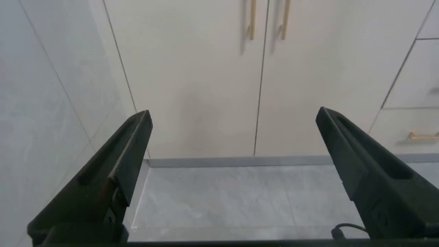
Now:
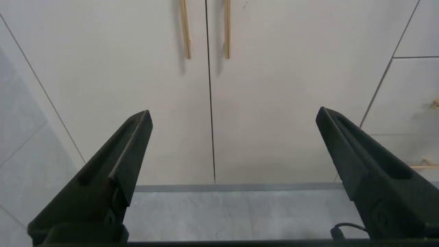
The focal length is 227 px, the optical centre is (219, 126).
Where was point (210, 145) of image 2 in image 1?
[255, 118]
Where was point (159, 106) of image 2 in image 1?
[218, 82]
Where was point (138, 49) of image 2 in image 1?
[210, 32]
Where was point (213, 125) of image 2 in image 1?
[261, 99]
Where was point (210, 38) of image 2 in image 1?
[270, 23]
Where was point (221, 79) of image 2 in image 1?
[274, 58]
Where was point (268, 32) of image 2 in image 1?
[317, 18]
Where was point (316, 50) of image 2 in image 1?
[354, 33]
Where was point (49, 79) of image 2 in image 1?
[130, 57]
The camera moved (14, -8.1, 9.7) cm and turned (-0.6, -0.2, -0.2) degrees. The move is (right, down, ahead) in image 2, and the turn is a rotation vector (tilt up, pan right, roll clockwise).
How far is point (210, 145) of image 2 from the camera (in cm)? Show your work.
Same point in image 1: (255, 118)
Lens distortion: small
Corrected for the turn = (255, 118) rotated by (0.6, 0.2, 0.2) degrees = (256, 116)
Parallax in x = 256 − 210 = 46 px
Pixels from centre = 256 − 219 = 37 px
Depth = (focal length × move right − pixels from centre × move ahead) / parallax = (227 × 14 − 37 × 9.7) / 46 = (3178 − 358.9) / 46 = 2819.1 / 46 = 61.3 cm
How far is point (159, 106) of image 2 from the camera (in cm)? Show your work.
Same point in image 1: (218, 82)
Lens distortion: small
Corrected for the turn = (218, 82) rotated by (0.6, 0.2, 0.2) degrees = (219, 80)
Parallax in x = 219 − 159 = 60 px
Pixels from centre = 219 − 219 = 0 px
Depth = (focal length × move right − pixels from centre × move ahead) / parallax = (227 × 14 − 0 × 9.7) / 60 = (3178 − 0) / 60 = 3178 / 60 = 53.0 cm
